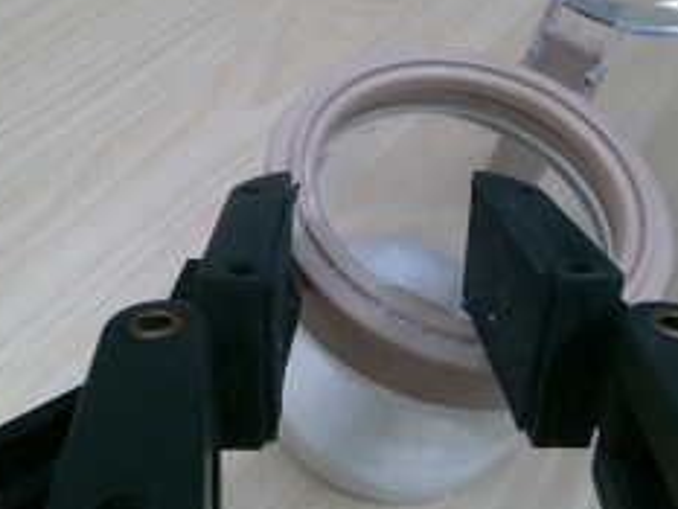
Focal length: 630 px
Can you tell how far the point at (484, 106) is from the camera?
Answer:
Approx. 0.133 meters
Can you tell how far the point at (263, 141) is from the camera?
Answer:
Approx. 0.246 meters
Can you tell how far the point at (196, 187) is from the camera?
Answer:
Approx. 0.229 meters
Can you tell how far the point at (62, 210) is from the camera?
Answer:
Approx. 0.217 meters
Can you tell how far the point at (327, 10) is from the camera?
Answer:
Approx. 0.297 meters
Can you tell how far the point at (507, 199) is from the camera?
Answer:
Approx. 0.098 meters
